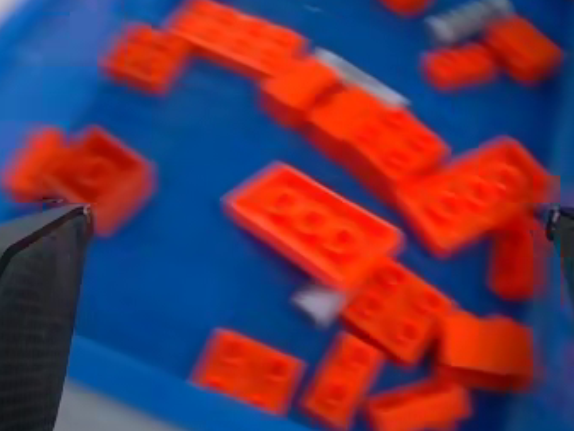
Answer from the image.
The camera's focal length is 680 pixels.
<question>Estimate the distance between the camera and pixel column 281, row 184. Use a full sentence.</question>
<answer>From the viewpoint of this photo, pixel column 281, row 184 is 0.259 m away.</answer>
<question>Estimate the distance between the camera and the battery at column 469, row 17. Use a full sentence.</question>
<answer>From the viewpoint of this photo, the battery at column 469, row 17 is 0.318 m away.</answer>
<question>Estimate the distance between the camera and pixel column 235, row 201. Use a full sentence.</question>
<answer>From the viewpoint of this photo, pixel column 235, row 201 is 0.251 m away.</answer>
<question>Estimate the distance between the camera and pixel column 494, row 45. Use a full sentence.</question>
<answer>From the viewpoint of this photo, pixel column 494, row 45 is 0.314 m away.</answer>
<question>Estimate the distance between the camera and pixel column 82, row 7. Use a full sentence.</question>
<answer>From the viewpoint of this photo, pixel column 82, row 7 is 0.267 m away.</answer>
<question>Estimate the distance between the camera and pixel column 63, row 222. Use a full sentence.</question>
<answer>From the viewpoint of this photo, pixel column 63, row 222 is 0.089 m away.</answer>
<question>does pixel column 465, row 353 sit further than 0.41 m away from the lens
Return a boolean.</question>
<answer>False</answer>
